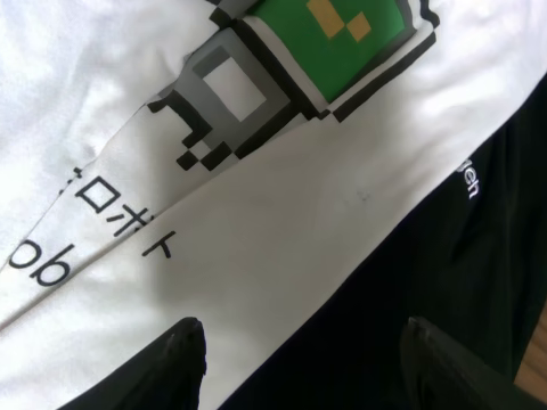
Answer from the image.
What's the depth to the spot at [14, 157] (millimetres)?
about 133 mm
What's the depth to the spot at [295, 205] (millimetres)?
about 154 mm
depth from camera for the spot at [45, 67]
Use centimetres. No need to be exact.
about 14 cm
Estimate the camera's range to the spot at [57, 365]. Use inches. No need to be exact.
about 5 in
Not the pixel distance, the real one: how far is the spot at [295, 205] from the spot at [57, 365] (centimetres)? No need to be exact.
about 10 cm
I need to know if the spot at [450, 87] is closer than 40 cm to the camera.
yes
